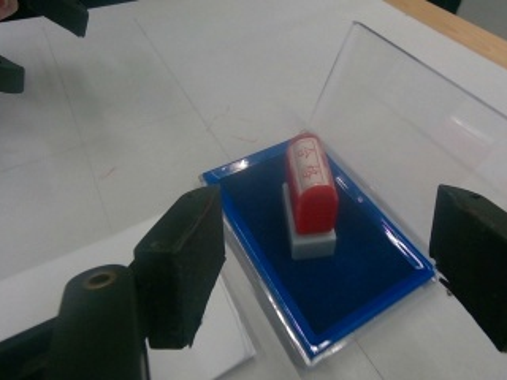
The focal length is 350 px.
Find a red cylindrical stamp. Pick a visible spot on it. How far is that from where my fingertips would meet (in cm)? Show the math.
Where the fingertips would meet: pixel (324, 209), depth ≈ 11.2 cm
Red cylindrical stamp: pixel (312, 192), depth ≈ 15.9 cm
Ahead = object depth − fingertip depth = 15.9 − 11.2 = 4.7 cm
Right of the fingertips ≈ -0.2 cm
Down from the fingertips ≈ -0.5 cm
Total distance = √(ahead² + right² + down²) = √(4.7² + (-0.2)² + (-0.5)²) = 4.7 cm
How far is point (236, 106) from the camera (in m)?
0.30
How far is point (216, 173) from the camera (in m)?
0.23
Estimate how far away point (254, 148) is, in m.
0.27
